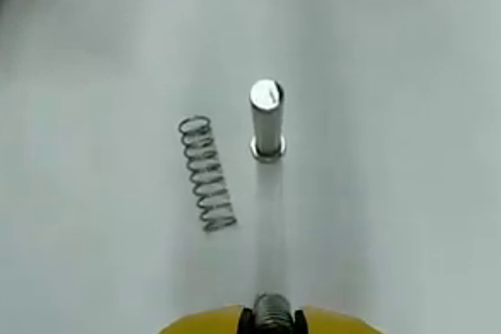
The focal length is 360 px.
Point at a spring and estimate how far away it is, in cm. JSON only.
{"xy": [196, 137], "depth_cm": 17.7}
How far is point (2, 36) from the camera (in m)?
0.202
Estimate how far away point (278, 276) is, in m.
0.158
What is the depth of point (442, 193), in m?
0.168
